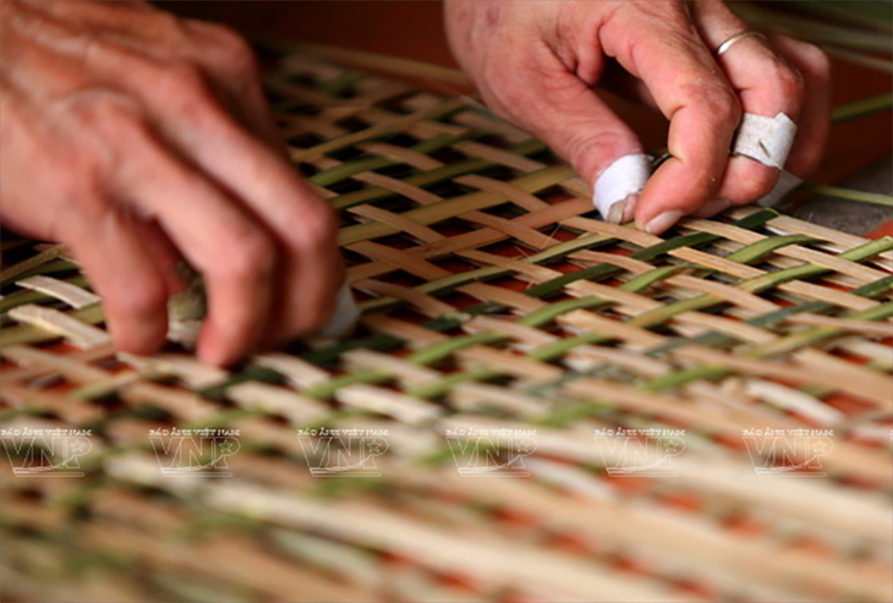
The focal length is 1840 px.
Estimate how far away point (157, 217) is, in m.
0.509
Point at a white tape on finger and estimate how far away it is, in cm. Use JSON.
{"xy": [620, 184], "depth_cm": 62.9}
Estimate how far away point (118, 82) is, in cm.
52.0
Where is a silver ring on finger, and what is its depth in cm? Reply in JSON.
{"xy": [735, 40], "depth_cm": 64.6}
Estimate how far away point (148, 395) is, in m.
0.520
